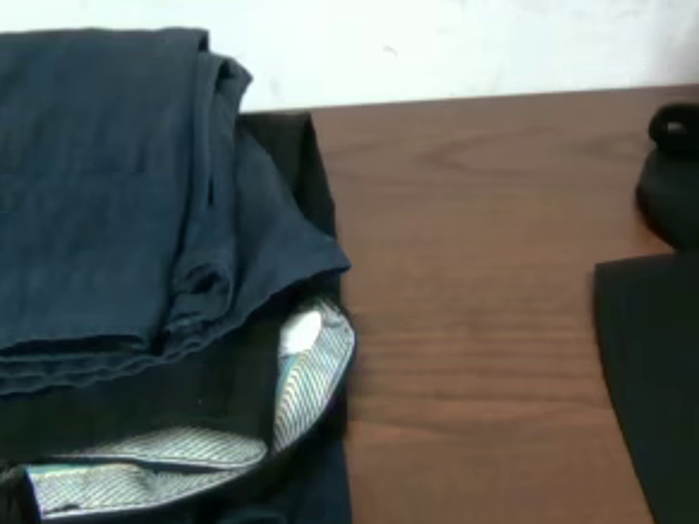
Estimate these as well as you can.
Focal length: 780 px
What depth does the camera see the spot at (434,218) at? 18.0 in
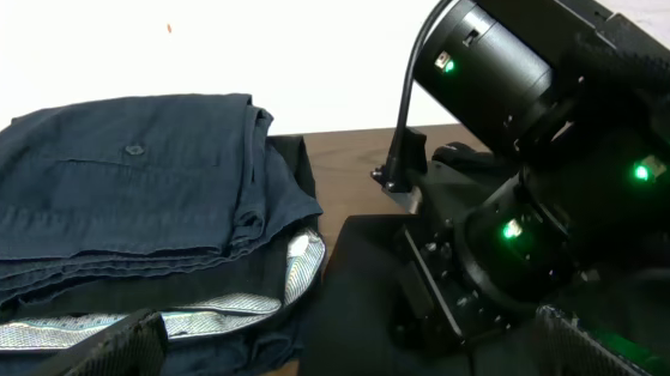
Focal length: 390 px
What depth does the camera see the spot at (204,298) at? 9.8 in
